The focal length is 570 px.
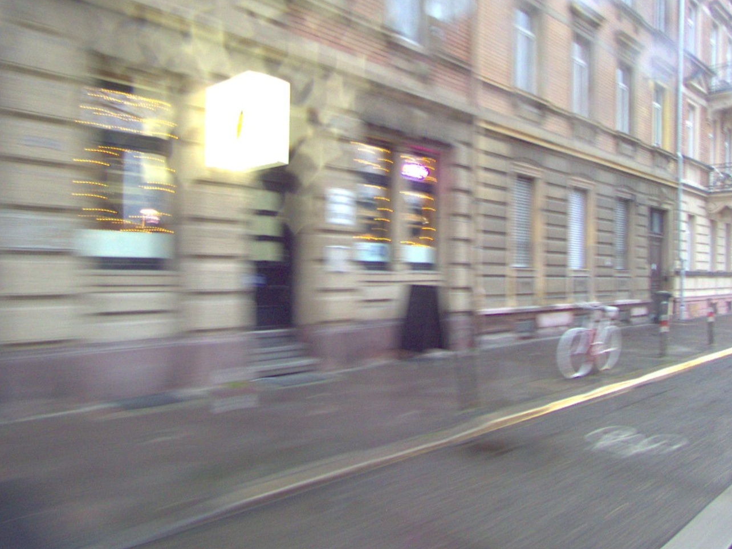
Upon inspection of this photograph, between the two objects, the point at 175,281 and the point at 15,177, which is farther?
the point at 175,281

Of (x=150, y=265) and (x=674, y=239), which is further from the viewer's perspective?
(x=674, y=239)

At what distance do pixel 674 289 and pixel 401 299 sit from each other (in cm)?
1263

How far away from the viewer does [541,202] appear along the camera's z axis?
1265cm

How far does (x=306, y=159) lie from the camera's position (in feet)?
26.9

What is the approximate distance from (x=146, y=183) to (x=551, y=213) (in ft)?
30.0

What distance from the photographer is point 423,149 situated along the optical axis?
403 inches

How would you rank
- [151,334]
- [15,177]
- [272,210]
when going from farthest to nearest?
[272,210] → [151,334] → [15,177]

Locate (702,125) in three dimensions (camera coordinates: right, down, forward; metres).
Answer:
(11.43, -4.90, 20.27)

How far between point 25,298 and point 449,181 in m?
7.27

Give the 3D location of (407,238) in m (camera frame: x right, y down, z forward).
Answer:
(0.83, -0.72, 11.68)

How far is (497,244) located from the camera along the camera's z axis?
11.3m

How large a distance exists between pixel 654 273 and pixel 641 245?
5.92 ft

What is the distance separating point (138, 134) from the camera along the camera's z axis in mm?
6450

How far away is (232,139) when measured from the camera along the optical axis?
6873 mm

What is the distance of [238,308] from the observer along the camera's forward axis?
709 centimetres

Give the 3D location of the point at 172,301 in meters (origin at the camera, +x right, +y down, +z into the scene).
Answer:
(-2.34, 0.32, 6.66)

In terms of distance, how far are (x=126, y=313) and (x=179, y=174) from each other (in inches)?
67.7

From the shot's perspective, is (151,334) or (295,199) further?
(295,199)

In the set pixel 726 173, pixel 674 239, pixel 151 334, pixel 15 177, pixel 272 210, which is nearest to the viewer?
pixel 15 177

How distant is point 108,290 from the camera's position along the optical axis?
613 cm

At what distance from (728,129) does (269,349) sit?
71.2ft

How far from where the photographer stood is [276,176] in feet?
27.3
